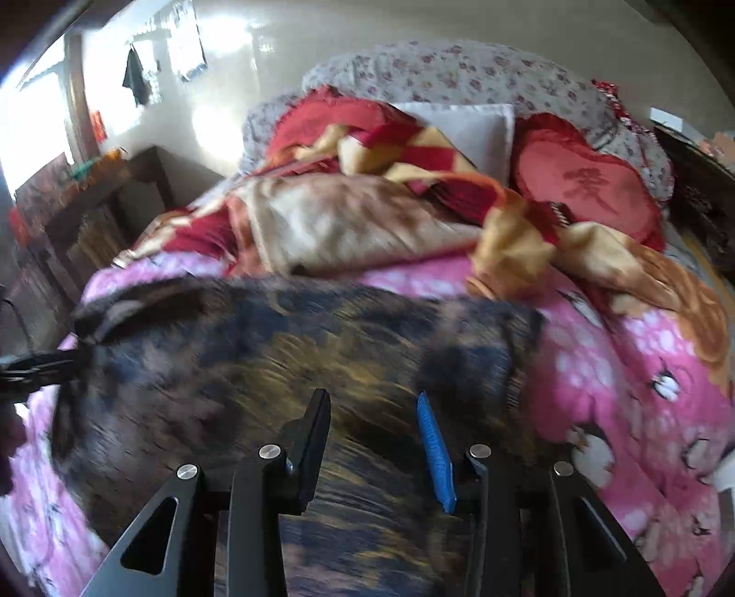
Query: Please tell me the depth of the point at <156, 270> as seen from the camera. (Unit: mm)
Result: 279 mm.
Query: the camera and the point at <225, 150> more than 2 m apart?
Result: No.
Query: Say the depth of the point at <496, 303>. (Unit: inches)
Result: 6.9 in.
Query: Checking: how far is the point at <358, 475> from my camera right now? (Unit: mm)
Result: 112 mm.
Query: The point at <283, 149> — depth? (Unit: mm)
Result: 464 mm.
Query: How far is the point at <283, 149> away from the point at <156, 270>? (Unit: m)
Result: 0.349 m.
